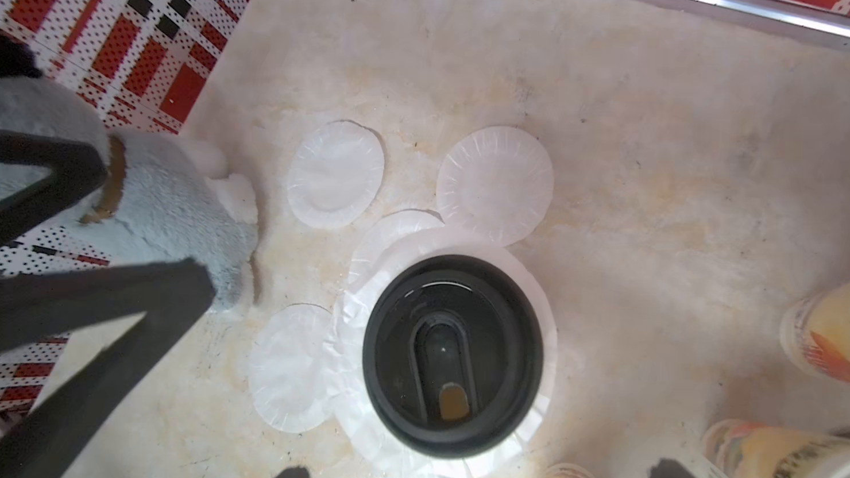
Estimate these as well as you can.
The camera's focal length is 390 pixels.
When painting this scene from back to front, would the grey plush toy at x=168, y=210 be painted before the black lid at x=451, y=354?
Answer: yes
If this photo were mirrored horizontally, would the grey plush toy at x=168, y=210 appear to the right or left of the black lid at x=451, y=354?
Answer: right
Does `assert z(the black lid at x=451, y=354) >= z(the grey plush toy at x=168, y=210)` pass, with z the distance along the camera's optical axis?
Answer: no
